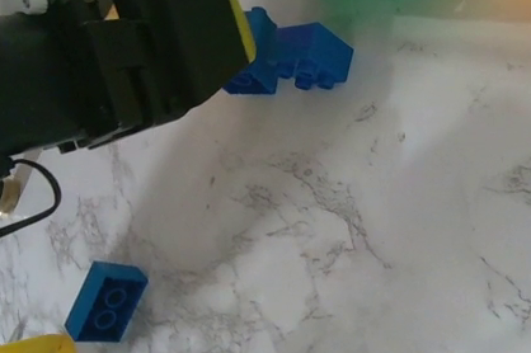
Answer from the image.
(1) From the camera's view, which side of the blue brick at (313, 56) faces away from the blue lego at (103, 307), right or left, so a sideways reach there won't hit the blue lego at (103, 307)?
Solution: right
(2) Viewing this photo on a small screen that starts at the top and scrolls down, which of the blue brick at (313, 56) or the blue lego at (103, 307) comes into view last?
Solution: the blue lego
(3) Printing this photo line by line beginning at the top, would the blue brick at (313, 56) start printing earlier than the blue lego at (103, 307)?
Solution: yes
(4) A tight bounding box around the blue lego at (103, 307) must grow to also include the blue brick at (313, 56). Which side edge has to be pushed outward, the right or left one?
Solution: right
